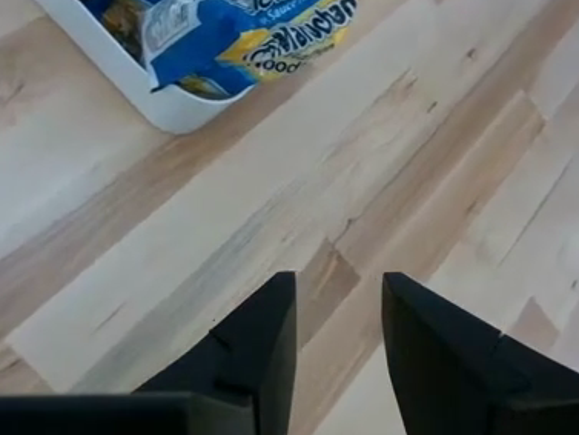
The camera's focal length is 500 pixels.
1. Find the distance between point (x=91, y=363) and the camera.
27.9 centimetres
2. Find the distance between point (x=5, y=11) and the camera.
28.9 centimetres
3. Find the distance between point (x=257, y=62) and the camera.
23.3 centimetres
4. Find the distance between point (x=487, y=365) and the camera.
6.6 centimetres
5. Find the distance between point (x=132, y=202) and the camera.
30.2 centimetres
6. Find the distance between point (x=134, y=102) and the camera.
30.4 centimetres
